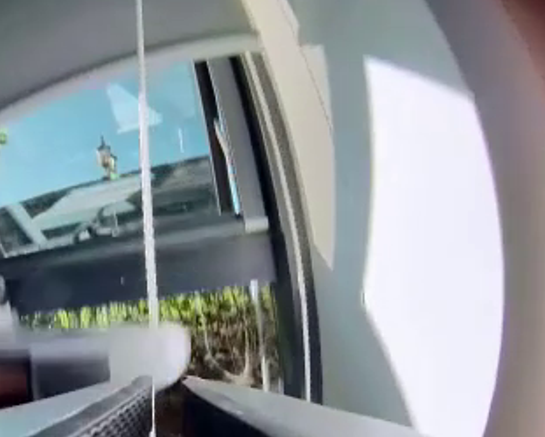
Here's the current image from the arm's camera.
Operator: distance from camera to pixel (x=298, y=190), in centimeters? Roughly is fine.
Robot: 36 centimeters.
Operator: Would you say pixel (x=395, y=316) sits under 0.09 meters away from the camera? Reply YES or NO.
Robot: NO.
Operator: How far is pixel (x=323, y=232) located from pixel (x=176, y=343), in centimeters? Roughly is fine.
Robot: 23 centimeters.
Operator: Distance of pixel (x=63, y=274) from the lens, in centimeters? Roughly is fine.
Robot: 30 centimeters.
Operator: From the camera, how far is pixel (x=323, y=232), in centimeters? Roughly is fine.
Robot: 31 centimeters.
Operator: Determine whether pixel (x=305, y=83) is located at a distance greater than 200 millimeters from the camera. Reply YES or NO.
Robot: YES.
